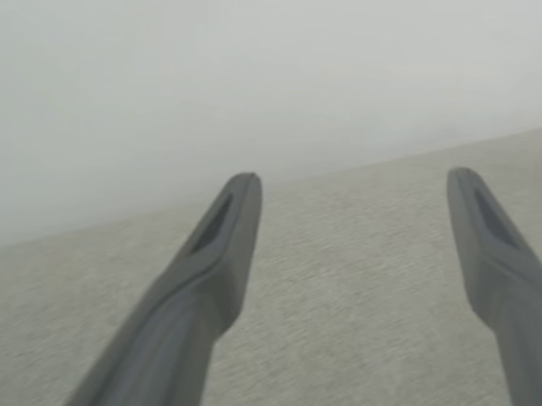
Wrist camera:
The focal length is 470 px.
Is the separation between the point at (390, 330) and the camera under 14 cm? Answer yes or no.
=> no
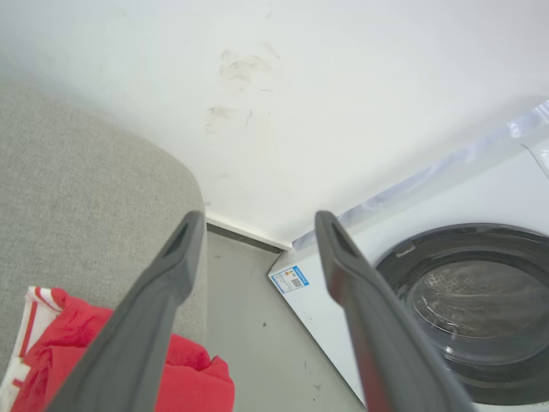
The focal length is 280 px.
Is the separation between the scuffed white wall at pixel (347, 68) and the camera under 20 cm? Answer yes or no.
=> no
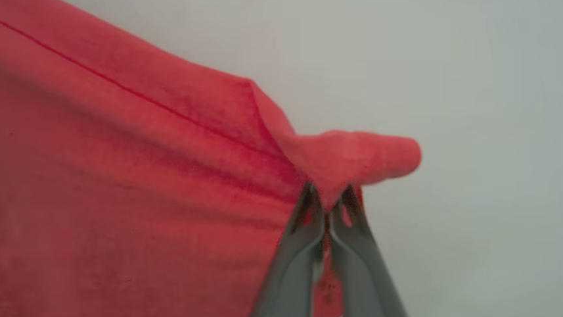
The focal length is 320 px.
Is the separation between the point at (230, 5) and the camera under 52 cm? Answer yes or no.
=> yes
